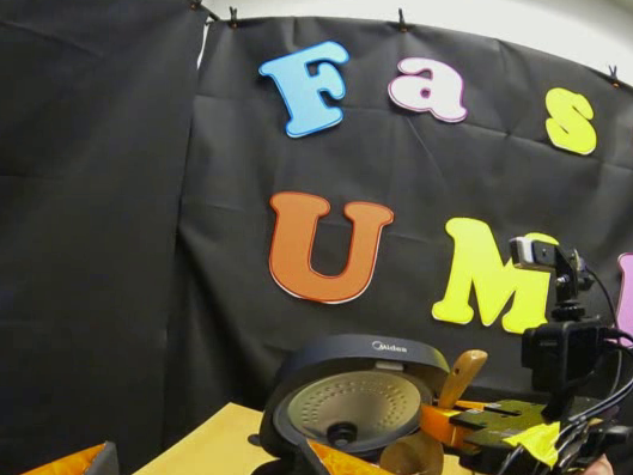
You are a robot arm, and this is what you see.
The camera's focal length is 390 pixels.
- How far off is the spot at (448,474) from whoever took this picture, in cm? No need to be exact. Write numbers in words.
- sixty-three centimetres
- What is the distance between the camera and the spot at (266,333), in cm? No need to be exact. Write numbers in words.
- ninety-seven centimetres
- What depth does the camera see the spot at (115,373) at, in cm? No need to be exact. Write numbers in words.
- eighty centimetres
